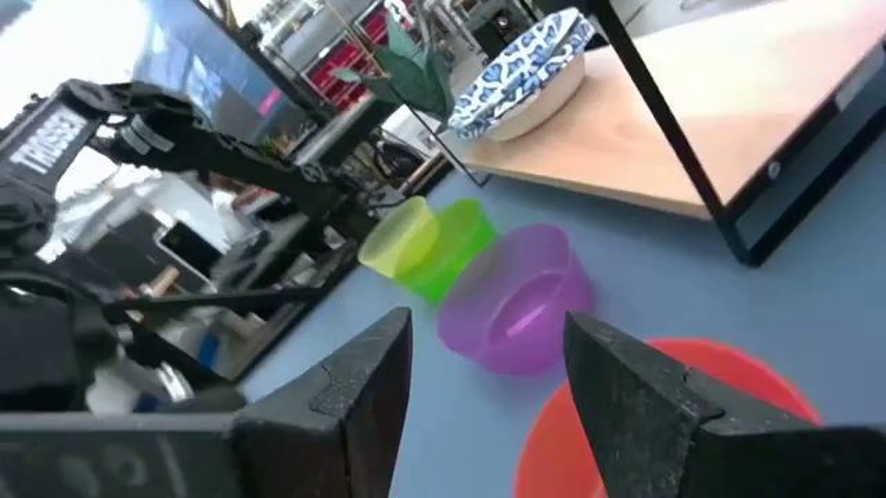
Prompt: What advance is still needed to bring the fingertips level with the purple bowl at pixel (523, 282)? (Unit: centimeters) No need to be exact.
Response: Roughly 24 cm

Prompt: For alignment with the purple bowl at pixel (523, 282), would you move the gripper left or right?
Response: Right

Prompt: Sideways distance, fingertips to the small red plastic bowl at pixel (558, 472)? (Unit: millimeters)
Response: Right: 39 mm

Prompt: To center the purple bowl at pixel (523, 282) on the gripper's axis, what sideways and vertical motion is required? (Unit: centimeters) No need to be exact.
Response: Right: 5 cm, then down: 10 cm

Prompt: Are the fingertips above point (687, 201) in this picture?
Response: No

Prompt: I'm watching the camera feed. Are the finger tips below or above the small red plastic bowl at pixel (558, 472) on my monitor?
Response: Above

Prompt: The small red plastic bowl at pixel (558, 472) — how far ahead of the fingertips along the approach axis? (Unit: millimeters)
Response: Roughly 60 mm

